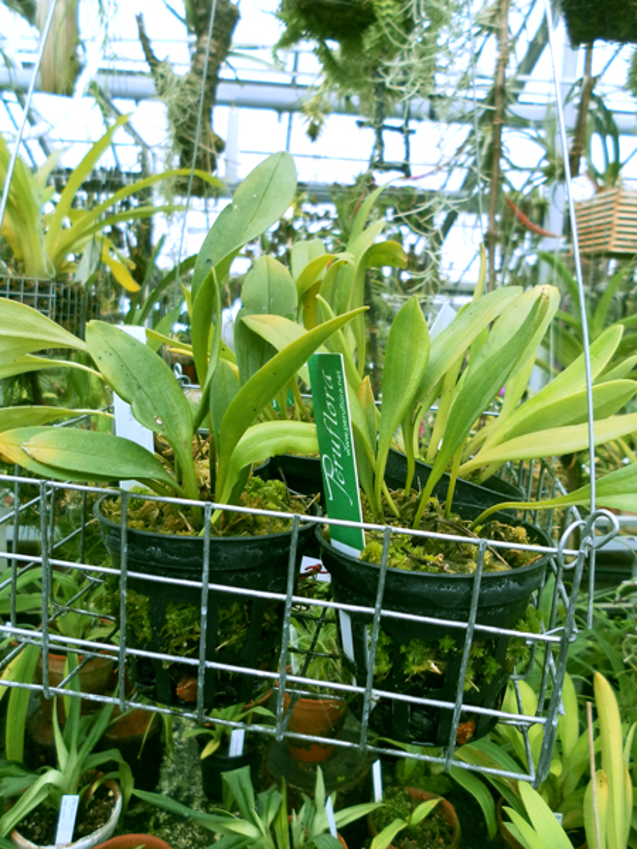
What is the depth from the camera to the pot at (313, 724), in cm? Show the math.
Edges: (315, 698), (315, 763)
Physical size across the view ≈ 9.1 cm
Size in pixels = 763 - 698 = 65 px
Focal length ≈ 690 px
Distance = focal length · physical size / size in pixels = 690 · 9.1 / 65 = 96.6 cm
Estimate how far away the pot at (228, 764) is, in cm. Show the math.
Edges: (220, 745), (220, 802)
Physical size across the view ≈ 7.9 cm
Size in pixels = 802 - 745 = 57 px
Distance = focal length · physical size / size in pixels = 690 · 7.9 / 57 = 95.6 cm
